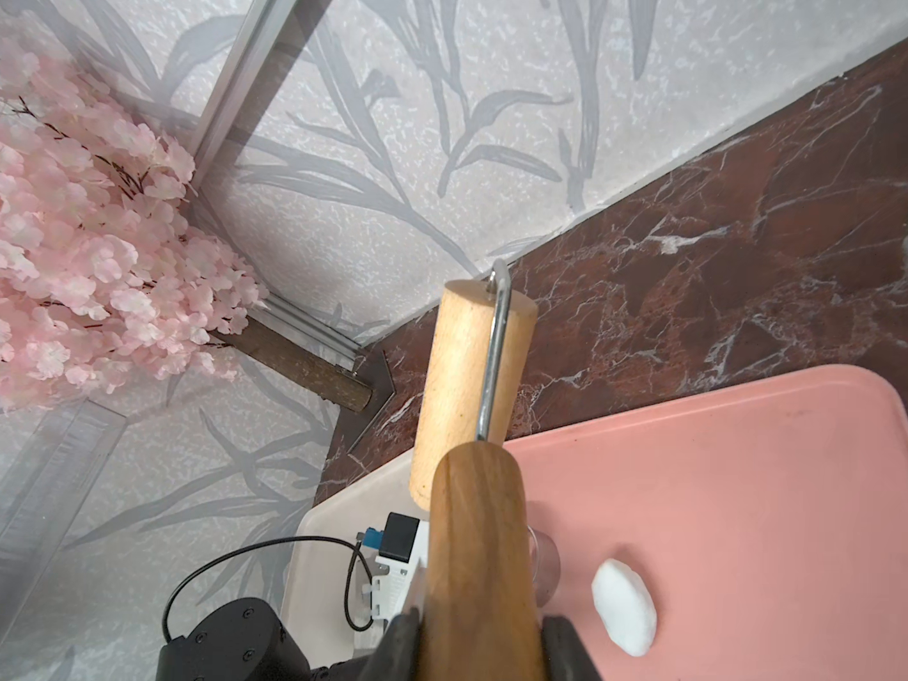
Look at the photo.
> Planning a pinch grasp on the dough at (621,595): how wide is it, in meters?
~0.04 m.
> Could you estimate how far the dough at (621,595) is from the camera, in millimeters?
~315 mm.
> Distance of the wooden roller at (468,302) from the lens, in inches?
~6 in.
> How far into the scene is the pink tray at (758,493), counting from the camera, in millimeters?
~305 mm.
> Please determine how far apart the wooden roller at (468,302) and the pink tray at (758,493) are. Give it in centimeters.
~27 cm.
